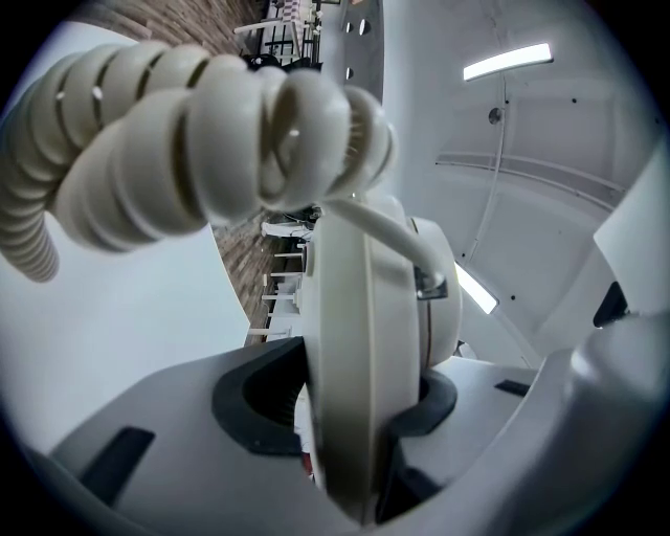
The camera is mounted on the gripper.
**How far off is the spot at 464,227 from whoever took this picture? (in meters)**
Close to 2.23 meters.

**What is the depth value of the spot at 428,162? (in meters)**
I'd say 2.54 meters.

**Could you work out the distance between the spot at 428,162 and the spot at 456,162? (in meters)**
~0.63 meters

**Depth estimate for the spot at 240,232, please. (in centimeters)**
202 centimeters or so.

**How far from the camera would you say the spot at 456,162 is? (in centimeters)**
Depth: 202 centimeters.

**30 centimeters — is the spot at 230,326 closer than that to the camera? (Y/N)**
N

